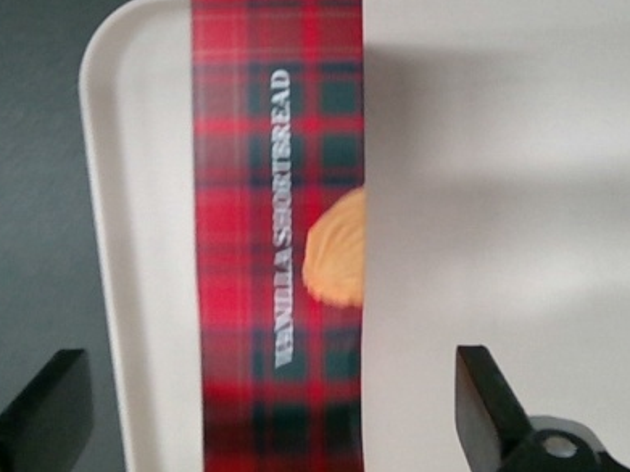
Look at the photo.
### How far are the fingers' ends from the box seen at (x=277, y=240)? Answer in cm.
3.6 cm

